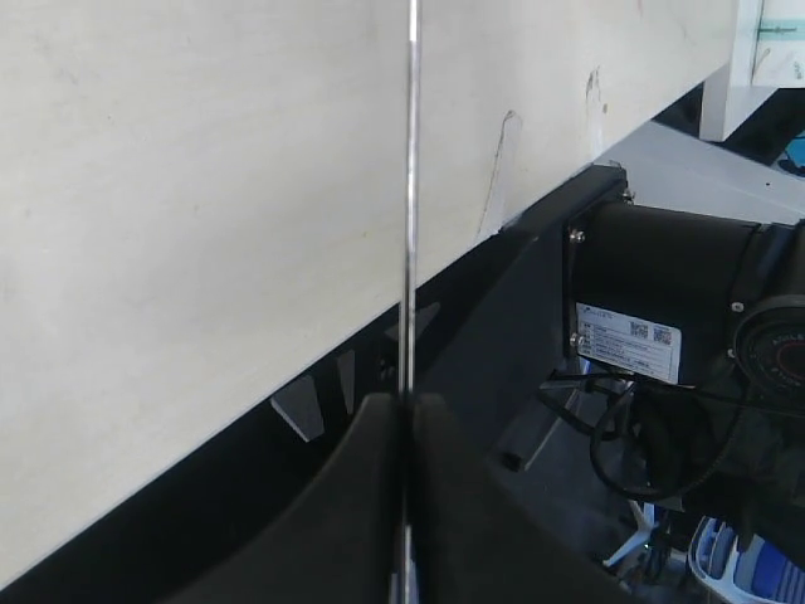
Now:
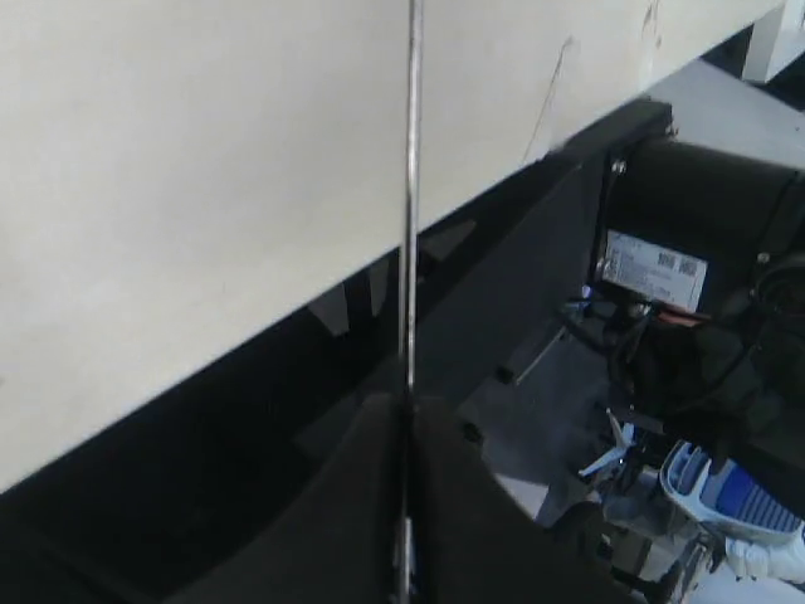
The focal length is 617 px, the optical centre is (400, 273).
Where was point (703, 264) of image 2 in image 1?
[677, 332]
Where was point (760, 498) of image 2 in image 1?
[796, 578]
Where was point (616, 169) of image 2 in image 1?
[575, 238]
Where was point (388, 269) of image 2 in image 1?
[354, 362]
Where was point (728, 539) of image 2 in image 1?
out of view
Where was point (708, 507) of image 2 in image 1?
[744, 590]
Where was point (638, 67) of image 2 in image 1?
[587, 136]
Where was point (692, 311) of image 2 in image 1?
[674, 383]
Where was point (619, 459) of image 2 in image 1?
[644, 544]
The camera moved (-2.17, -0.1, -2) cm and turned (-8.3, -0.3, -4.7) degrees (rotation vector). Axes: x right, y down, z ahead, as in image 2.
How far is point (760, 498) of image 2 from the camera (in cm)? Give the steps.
Same point in image 1: (796, 578)
Lens distortion: small
With the camera's turn undone = (796, 578) rotated by (8.3, 0.3, 4.7) degrees = (755, 503)
Shift in x = 755 − 760 = -5 px, too small to triangulate
Depth by eye ≈ 263.5 cm
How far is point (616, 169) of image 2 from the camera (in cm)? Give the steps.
Same point in image 1: (575, 238)
Lens distortion: small
With the camera's turn undone = (575, 238) rotated by (8.3, 0.3, 4.7) degrees = (588, 162)
Shift in x = 588 − 616 = -28 px
Pixels from centre = 588 − 400 = 188 px
Depth = (focal length × move right − pixels from centre × move ahead) ÷ shift = (617 × (-2.17) − 188 × (-2)) ÷ (-28) = (-1338.89 − (-376)) ÷ (-28) = -962.89 ÷ (-28) = 34.4 cm
